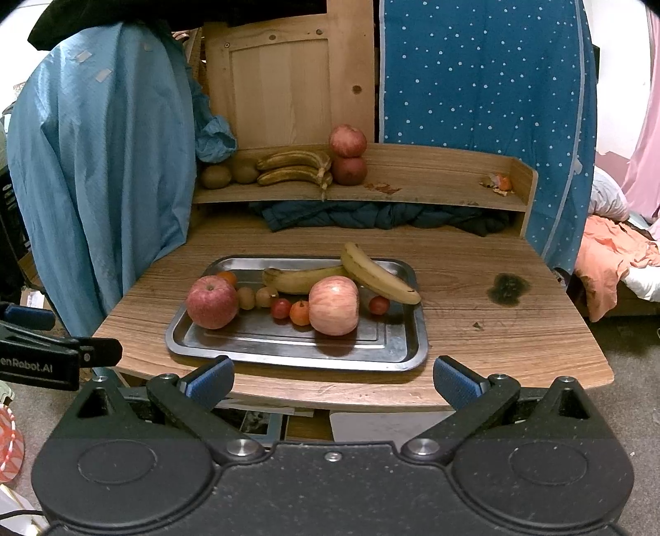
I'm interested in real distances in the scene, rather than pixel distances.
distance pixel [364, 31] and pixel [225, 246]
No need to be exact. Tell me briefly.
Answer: Best guess: 475 mm.
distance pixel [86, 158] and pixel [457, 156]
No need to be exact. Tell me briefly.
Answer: Best guess: 652 mm.
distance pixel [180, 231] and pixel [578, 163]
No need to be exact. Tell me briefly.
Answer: Best guess: 802 mm.
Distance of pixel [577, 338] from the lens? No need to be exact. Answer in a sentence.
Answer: It's about 302 mm away.
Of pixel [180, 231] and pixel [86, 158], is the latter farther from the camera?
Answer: no
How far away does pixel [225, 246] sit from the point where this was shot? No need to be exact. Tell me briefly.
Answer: About 512 mm.
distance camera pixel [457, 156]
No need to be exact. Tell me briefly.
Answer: Somewhere near 542 mm.
